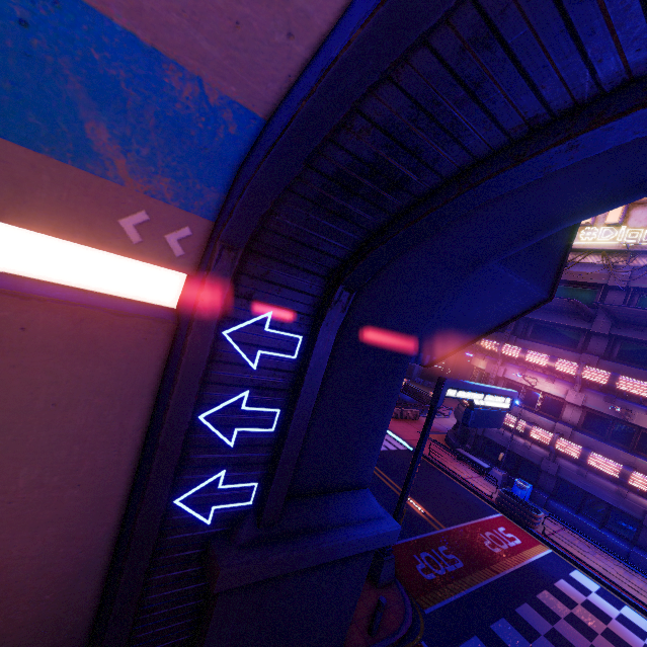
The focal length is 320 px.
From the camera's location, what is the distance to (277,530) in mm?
6143

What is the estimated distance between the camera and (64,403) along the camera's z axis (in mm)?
4542

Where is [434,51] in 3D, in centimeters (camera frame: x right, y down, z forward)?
(91, -223, 266)

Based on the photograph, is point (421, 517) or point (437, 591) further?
point (421, 517)

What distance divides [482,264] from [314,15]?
523cm

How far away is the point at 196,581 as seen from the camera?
18.9 feet

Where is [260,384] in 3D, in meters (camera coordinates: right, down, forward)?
(-1.08, 1.05, 5.57)

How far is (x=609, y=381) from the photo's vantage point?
61.2 feet

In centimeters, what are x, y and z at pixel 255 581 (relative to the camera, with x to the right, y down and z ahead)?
(-118, 450, 563)

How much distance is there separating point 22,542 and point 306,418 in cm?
444

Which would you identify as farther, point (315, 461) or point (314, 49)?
point (315, 461)

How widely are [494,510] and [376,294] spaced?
19187 mm

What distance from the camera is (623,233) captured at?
763 inches

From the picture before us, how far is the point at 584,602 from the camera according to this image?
1334 centimetres

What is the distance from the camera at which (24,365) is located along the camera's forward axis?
4.20m

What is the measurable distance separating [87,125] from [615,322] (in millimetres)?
26042

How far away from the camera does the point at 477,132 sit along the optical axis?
3.39 metres

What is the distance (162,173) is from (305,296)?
269 centimetres

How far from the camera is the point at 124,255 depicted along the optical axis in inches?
168

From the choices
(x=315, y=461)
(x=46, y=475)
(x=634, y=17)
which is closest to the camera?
(x=634, y=17)

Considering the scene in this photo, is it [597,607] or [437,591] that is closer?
[437,591]

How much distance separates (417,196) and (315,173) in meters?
1.42

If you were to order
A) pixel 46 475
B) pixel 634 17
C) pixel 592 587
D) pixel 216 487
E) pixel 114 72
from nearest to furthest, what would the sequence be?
pixel 634 17, pixel 114 72, pixel 46 475, pixel 216 487, pixel 592 587
